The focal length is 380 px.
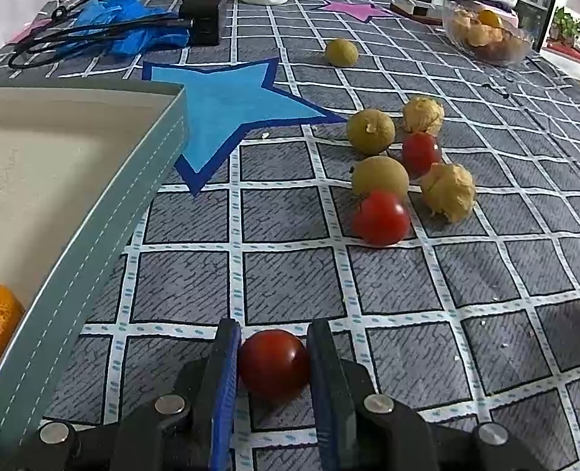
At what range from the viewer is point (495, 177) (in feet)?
0.700

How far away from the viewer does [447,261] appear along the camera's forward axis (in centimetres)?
16.2

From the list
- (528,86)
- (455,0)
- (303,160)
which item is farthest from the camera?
(455,0)

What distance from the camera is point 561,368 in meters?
0.126

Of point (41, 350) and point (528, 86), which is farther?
point (528, 86)

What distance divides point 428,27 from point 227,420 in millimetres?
536

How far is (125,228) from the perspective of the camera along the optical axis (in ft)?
0.480

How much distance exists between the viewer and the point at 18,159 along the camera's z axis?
0.180 metres

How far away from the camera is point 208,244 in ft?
0.513

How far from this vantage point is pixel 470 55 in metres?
0.388

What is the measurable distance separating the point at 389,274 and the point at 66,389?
13.2 cm

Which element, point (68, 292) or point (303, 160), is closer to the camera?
point (68, 292)

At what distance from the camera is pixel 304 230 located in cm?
16.7

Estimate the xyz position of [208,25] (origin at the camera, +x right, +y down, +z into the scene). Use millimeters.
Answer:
(-71, -189, 300)

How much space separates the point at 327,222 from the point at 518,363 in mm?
104

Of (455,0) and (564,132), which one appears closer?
(564,132)

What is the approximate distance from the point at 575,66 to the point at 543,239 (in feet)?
9.172

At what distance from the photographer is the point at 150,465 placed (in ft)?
0.191

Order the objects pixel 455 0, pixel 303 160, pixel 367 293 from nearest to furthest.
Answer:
pixel 367 293 < pixel 303 160 < pixel 455 0

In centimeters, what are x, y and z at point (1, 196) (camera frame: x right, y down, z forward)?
(-15.1, -2.1, 15.9)

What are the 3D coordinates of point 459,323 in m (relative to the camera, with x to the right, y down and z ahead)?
(0.069, 0.035, 0.141)

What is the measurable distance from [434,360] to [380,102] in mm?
193

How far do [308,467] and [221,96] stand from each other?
0.225 meters
